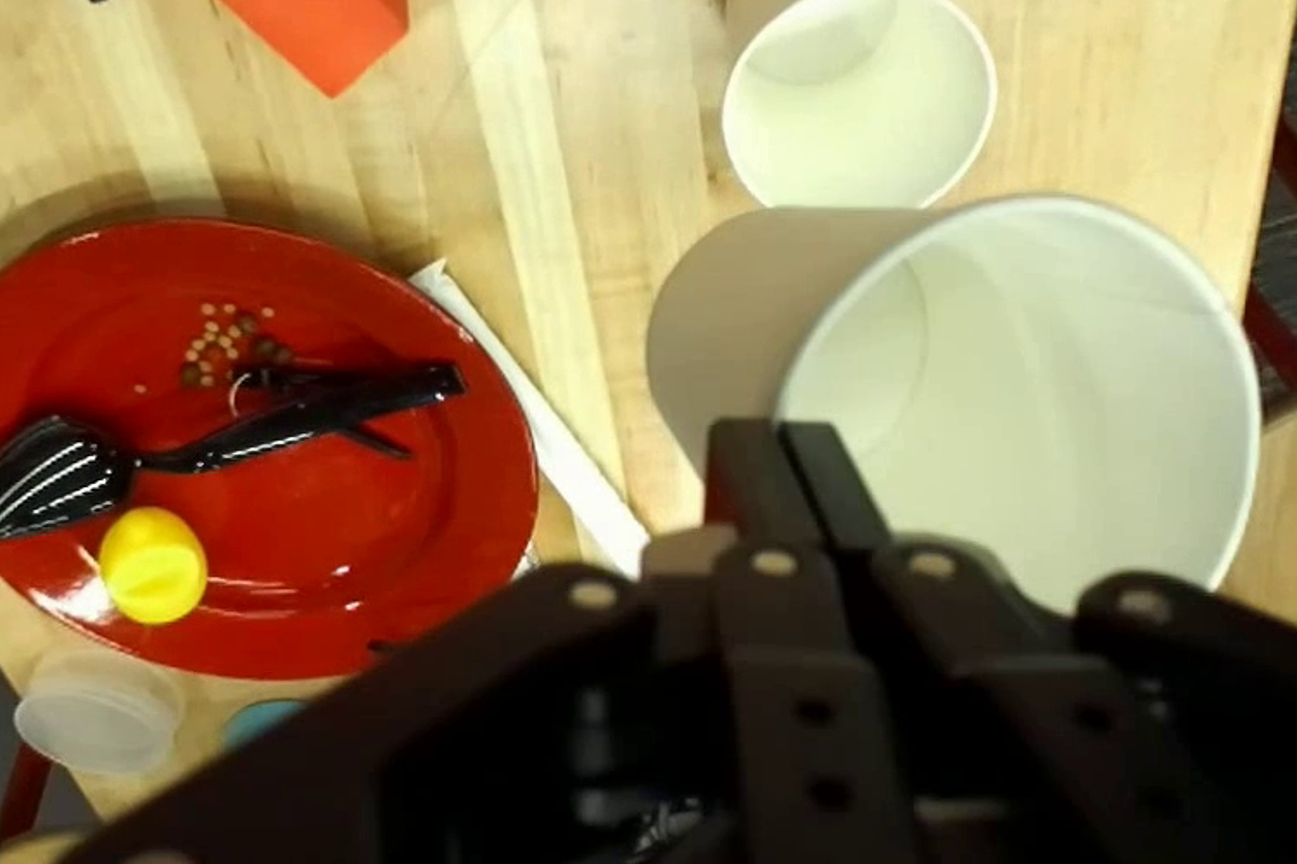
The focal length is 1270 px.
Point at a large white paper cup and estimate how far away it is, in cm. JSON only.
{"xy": [1047, 394], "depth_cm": 22.5}
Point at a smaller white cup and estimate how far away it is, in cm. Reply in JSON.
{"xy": [866, 85], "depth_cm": 42.8}
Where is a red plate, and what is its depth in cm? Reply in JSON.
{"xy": [278, 621], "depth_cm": 60.6}
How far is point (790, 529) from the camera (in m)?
0.136
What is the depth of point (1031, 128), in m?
0.463
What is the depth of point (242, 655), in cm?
60.9
